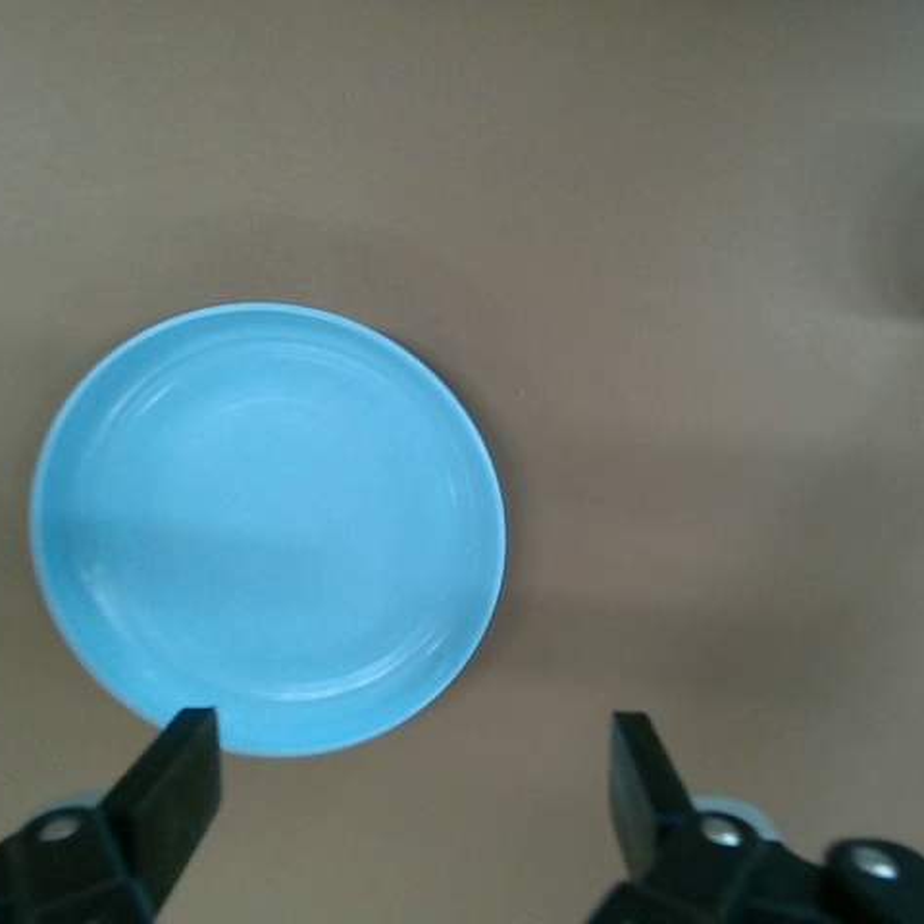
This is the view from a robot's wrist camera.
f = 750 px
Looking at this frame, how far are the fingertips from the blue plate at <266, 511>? The fingertips are 0.19 m from the blue plate at <266, 511>.
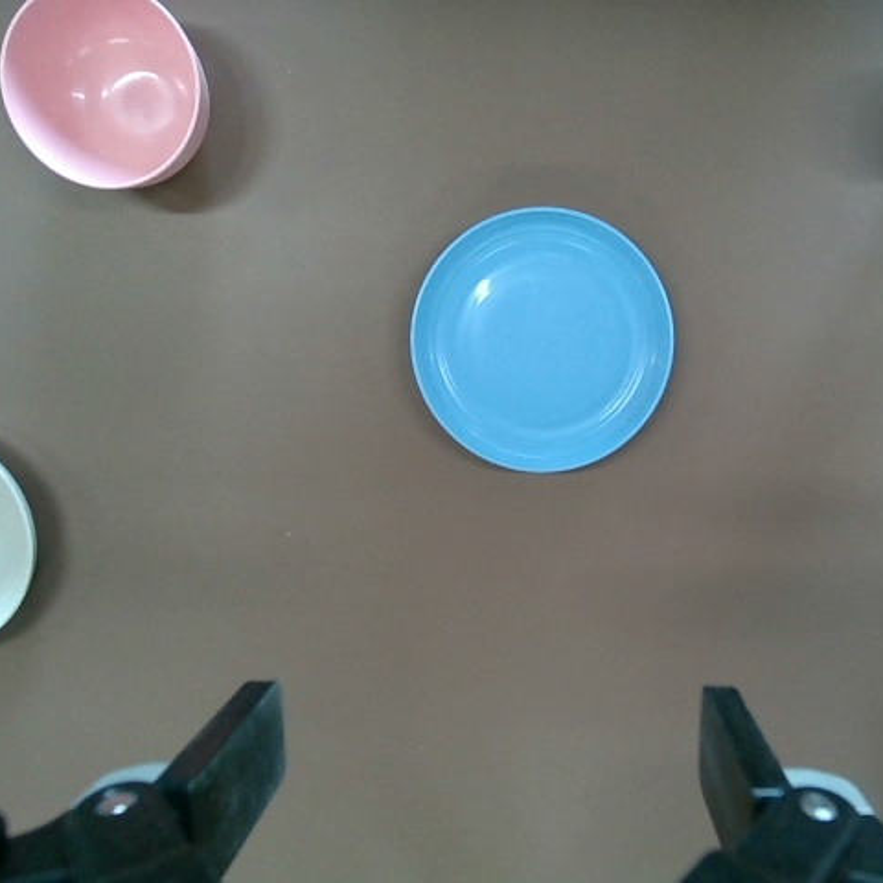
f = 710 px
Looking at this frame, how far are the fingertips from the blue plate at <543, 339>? The fingertips are 0.42 m from the blue plate at <543, 339>.
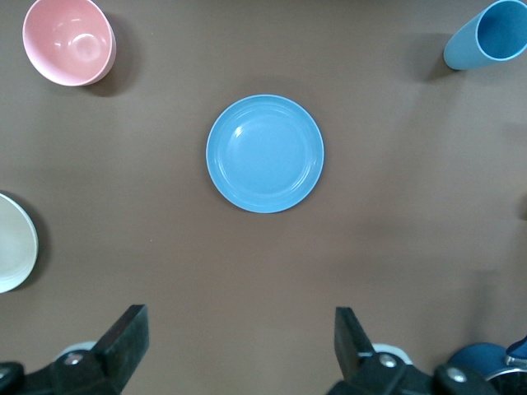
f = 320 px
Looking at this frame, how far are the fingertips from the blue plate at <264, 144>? The fingertips are 0.42 m from the blue plate at <264, 144>.
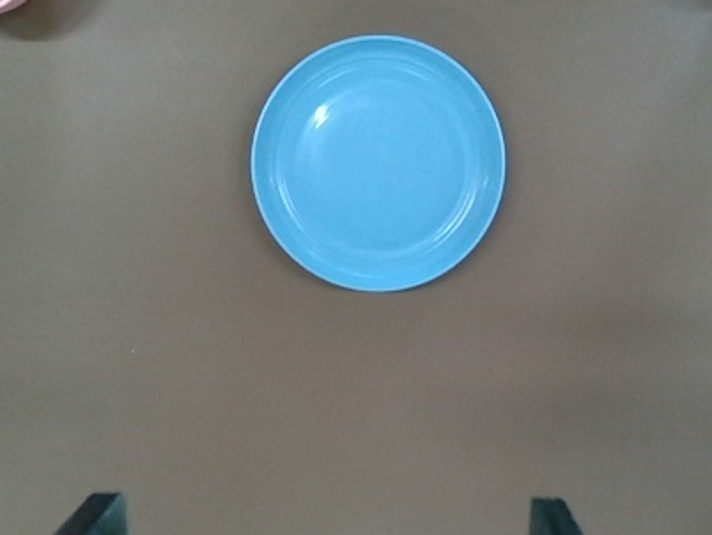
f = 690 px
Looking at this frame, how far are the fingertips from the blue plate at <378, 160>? The fingertips are 0.42 m from the blue plate at <378, 160>.
